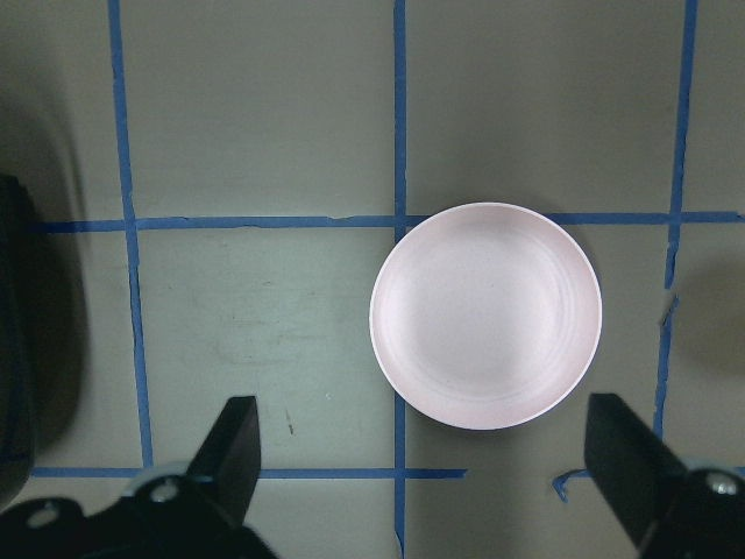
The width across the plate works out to 0.195 meters.
